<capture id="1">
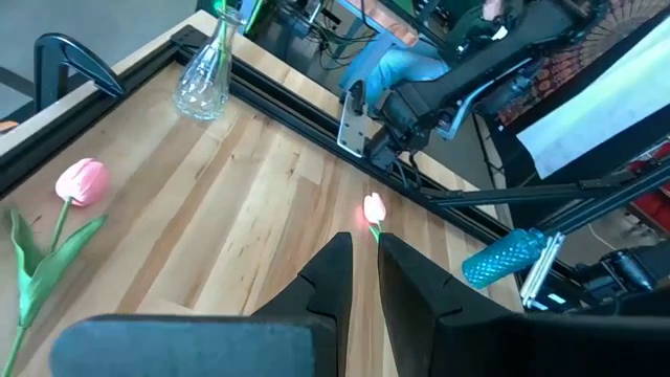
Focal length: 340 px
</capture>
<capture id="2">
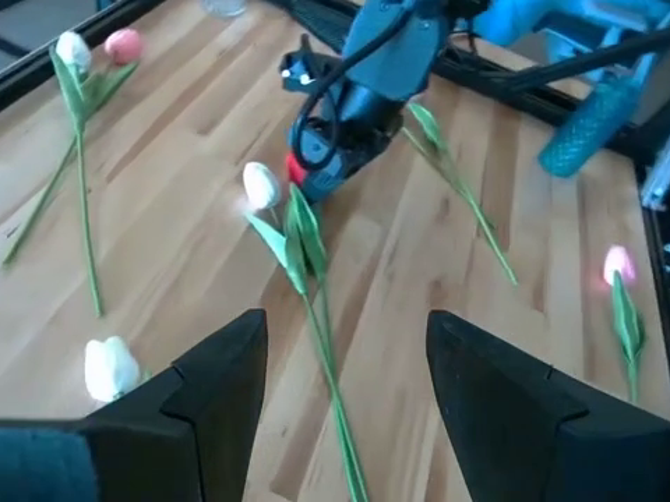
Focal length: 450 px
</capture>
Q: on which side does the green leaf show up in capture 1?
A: Left.
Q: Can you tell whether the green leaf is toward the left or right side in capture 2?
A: Left.
